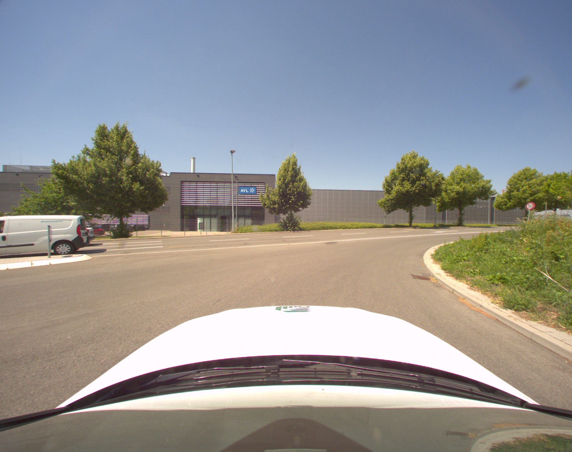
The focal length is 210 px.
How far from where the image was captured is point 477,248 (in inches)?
342

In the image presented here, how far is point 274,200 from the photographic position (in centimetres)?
2275

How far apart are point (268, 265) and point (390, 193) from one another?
1102 inches

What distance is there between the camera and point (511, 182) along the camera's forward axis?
3791 centimetres

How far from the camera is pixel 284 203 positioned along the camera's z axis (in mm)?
22526

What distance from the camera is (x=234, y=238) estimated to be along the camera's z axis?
17.8 m

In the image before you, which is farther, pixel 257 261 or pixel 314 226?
pixel 314 226

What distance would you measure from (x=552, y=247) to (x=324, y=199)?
3885 cm

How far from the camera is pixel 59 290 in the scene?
4.89 meters

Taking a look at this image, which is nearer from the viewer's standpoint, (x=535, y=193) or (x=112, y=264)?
(x=112, y=264)

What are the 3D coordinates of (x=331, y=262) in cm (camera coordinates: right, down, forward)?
(159, 144, 826)

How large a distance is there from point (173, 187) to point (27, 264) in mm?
38654

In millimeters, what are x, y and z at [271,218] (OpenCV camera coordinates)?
(-3751, -1291, 43483)

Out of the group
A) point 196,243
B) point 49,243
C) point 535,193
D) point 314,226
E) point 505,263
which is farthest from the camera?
point 535,193

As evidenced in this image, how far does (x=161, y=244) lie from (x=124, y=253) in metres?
3.65

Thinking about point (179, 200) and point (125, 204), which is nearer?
point (125, 204)

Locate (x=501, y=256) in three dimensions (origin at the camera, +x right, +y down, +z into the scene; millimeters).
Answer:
(7101, 1061, 7203)

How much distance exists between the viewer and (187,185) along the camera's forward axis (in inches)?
1692

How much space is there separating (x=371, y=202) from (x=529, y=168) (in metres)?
26.3

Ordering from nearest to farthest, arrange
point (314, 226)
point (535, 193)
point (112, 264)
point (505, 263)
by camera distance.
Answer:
1. point (505, 263)
2. point (112, 264)
3. point (314, 226)
4. point (535, 193)

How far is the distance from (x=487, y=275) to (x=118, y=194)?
22612 millimetres

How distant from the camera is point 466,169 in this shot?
106 ft

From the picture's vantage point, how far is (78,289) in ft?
16.1
